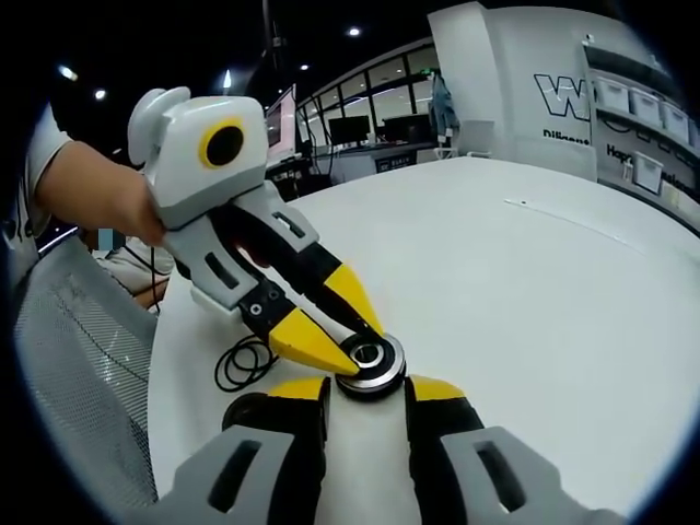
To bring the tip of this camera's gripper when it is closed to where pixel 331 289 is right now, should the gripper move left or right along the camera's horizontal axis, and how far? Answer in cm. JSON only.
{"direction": "left", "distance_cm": 2.0}

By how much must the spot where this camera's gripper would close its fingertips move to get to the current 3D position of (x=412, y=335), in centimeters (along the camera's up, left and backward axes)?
(1.6, -3.3, -2.8)

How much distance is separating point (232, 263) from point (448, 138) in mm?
2440

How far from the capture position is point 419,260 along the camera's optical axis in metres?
0.233

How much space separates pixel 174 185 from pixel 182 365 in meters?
0.166

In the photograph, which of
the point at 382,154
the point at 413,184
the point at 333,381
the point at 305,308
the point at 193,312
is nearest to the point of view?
the point at 333,381

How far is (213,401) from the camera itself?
122mm

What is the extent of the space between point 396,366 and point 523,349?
89 mm

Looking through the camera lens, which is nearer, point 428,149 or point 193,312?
point 193,312

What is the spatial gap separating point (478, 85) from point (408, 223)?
2291 mm

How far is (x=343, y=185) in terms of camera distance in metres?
0.647

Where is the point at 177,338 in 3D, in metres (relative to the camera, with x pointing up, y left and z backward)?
(-0.075, 0.198, -0.185)

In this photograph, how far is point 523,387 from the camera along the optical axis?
0.097 metres

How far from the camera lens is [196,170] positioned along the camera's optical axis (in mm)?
86

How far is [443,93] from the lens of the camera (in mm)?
1639

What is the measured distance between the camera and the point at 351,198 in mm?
489

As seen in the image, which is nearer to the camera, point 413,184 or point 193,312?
point 193,312

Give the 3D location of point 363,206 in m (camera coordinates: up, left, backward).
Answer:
(0.119, -0.007, -0.428)

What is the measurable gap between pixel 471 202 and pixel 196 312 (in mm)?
447

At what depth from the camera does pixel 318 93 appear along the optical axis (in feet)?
11.814

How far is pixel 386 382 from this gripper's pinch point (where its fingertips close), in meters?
0.018

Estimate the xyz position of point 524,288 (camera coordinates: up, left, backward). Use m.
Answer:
(-0.017, -0.144, -0.166)

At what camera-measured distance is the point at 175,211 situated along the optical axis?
0.291ft

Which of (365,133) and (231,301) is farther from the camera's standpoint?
(365,133)

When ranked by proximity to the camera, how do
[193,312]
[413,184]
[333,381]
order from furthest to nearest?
[413,184] > [193,312] > [333,381]

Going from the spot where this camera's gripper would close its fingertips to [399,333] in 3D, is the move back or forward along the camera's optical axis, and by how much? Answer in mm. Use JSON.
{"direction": "forward", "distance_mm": 32}
